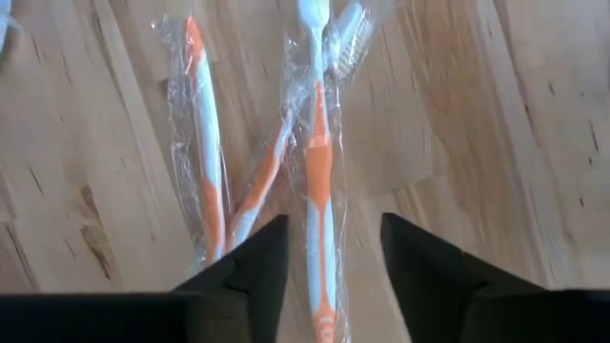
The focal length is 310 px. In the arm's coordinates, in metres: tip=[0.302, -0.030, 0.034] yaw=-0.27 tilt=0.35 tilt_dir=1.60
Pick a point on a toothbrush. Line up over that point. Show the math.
Toothbrush: at (206, 114)
Spot straight below the gripper: (341, 206)
Offset right in the image ≈ -0.066 m
Offset up in the image ≈ 0.045 m
Image right, in the arm's axes = (cos(yaw), sin(yaw)) = (cos(-0.27), sin(-0.27)) = (0.964, -0.267)
Image up, in the arm's axes = (-sin(yaw), cos(yaw)) = (0.267, 0.964)
Move = offset right × image right + offset up × image up = -0.066 × (0.964, -0.267) + 0.045 × (0.267, 0.964) = (-0.052, 0.061) m
Goal = tip + move = (0.302, -0.030) + (-0.052, 0.061) = (0.250, 0.031) m
Length of the move = √((-0.052)² + 0.061²) = 0.080 m
Already lined up (within 0.02 m)? 0.080 ≥ 0.02, so no
